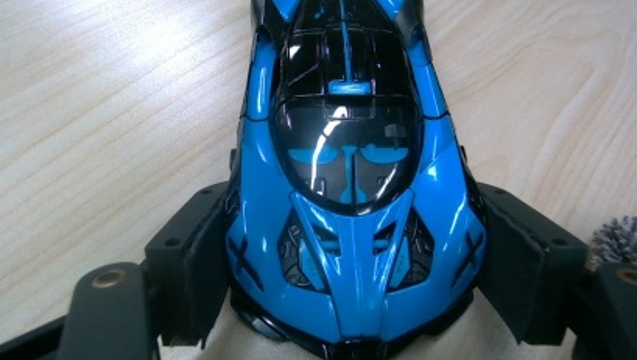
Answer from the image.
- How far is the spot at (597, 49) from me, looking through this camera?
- 157 millimetres
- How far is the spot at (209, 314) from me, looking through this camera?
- 72 millimetres
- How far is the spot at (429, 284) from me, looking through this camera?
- 74 millimetres
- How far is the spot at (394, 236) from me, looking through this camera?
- 76 millimetres
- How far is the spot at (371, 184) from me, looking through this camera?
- 81 millimetres
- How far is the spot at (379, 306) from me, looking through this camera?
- 72 millimetres
